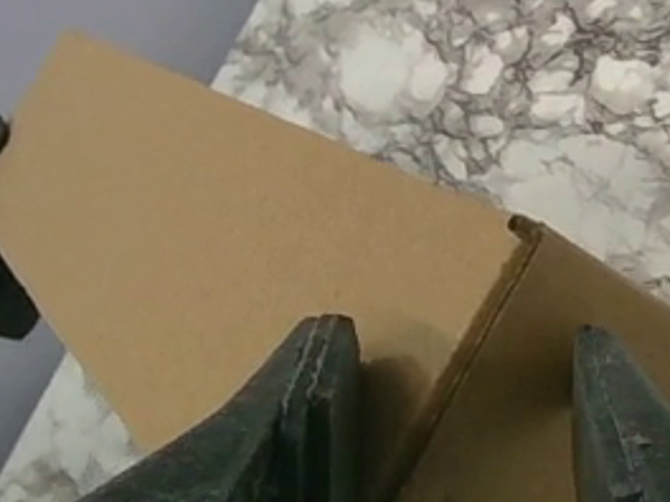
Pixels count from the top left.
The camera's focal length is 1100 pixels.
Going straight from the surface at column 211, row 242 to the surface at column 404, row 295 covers 6 centimetres.
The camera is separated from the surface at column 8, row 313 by 41 centimetres.
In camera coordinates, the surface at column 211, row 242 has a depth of 21 centimetres.
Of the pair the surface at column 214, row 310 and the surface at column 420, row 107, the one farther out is the surface at column 420, row 107.
